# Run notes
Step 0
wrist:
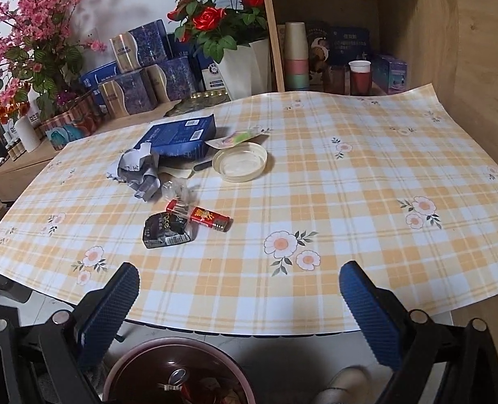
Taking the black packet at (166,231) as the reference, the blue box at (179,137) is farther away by one hundred forty-seven millimetres.
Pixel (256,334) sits two hundred thirteen millimetres from the camera.
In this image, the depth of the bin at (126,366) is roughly three hundred twenty-nine millimetres.
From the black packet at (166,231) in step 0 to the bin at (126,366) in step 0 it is two hundred seventy-four millimetres.
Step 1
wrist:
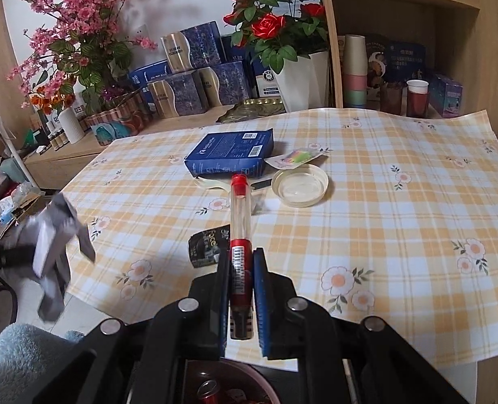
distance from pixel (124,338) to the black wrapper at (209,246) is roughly two hundred fifty-nine millimetres
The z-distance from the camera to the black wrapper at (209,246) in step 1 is three hundred twenty millimetres.
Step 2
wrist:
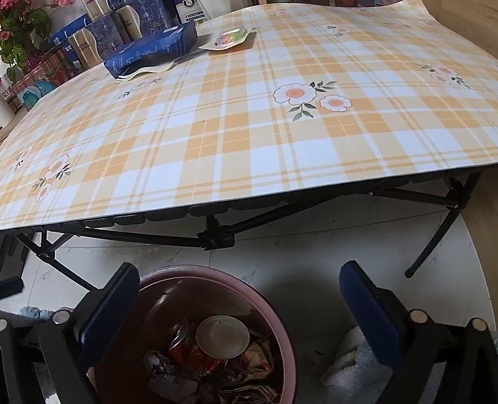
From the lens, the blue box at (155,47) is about three hundred eleven millimetres away.
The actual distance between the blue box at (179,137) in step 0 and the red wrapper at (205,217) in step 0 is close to two hundred fourteen millimetres.
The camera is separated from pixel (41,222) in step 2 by one hundred seventy millimetres.
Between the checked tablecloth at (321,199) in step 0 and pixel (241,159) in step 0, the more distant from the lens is pixel (241,159) in step 0.
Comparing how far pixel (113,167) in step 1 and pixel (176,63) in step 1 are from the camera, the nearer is pixel (113,167) in step 1.
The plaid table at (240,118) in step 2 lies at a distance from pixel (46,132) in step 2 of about three hundred sixty-one millimetres.
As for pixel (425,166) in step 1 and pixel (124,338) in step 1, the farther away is pixel (425,166) in step 1.
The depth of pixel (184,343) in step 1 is sixty-three millimetres.
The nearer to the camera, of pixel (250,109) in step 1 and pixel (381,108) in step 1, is pixel (381,108) in step 1.
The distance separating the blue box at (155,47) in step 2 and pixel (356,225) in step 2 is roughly six hundred thirty-two millimetres.
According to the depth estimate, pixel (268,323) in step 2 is two hundred forty-one millimetres from the camera.
